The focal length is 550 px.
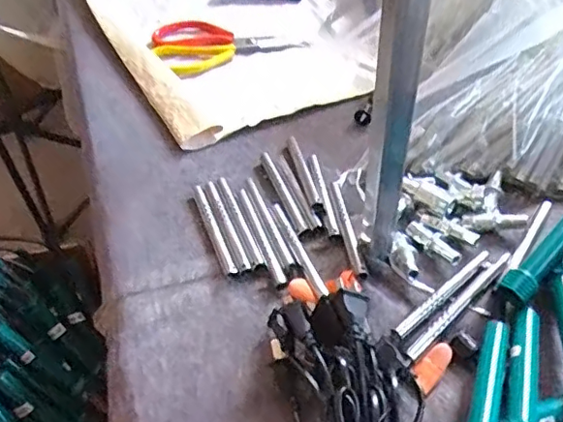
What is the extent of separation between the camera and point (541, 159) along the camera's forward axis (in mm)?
489

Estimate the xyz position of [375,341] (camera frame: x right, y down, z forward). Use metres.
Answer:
(0.063, 0.087, 0.367)

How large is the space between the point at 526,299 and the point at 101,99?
1.887 ft

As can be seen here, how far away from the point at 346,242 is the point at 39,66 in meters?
0.761

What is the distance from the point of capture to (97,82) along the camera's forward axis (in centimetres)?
71.2

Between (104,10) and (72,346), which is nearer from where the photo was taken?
(72,346)

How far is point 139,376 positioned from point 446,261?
249mm

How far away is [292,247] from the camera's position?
18.33 inches

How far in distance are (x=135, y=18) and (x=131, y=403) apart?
51.5 centimetres

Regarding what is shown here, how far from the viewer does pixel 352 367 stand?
35.9cm

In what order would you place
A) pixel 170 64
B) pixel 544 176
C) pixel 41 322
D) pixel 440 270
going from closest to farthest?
pixel 440 270, pixel 544 176, pixel 41 322, pixel 170 64

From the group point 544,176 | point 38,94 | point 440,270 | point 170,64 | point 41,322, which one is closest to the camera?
point 440,270

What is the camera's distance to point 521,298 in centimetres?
41.7

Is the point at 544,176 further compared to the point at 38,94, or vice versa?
the point at 38,94

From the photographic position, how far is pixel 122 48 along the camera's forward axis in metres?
0.678

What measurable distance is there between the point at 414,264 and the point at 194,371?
186mm

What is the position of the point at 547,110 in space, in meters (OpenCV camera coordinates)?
(0.240, -0.090, 0.497)

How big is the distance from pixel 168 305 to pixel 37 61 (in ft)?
2.337

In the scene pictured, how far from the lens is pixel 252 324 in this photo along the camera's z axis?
0.427 m

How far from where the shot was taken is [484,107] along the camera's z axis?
502 millimetres

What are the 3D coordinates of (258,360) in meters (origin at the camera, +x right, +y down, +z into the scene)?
(-0.017, 0.109, 0.401)

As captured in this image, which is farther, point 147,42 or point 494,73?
point 147,42

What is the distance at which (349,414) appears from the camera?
34.7 centimetres
